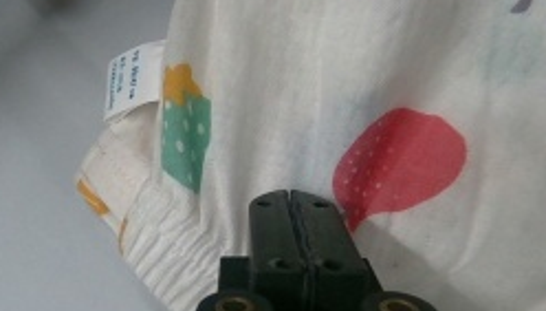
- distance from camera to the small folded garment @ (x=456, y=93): 9.6 centimetres
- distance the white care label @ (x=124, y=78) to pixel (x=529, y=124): 11.7 centimetres
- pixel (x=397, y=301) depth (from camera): 6.7 centimetres
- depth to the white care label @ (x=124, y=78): 15.5 centimetres
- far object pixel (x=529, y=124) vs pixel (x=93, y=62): Pixel (x=93, y=62)
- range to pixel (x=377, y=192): 9.6 centimetres
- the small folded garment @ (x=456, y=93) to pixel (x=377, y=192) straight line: 2.4 centimetres
